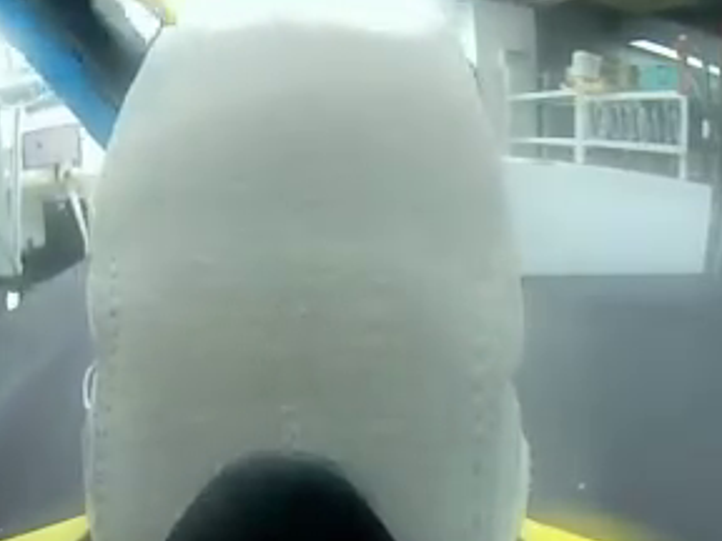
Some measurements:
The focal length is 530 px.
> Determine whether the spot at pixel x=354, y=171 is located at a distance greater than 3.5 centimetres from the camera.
yes
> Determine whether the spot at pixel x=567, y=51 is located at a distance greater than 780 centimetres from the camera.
no
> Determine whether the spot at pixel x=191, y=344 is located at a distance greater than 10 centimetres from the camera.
no
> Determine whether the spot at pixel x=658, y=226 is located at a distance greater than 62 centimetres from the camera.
no
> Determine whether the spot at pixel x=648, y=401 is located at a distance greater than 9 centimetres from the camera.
yes
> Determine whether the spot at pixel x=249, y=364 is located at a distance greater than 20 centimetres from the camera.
no
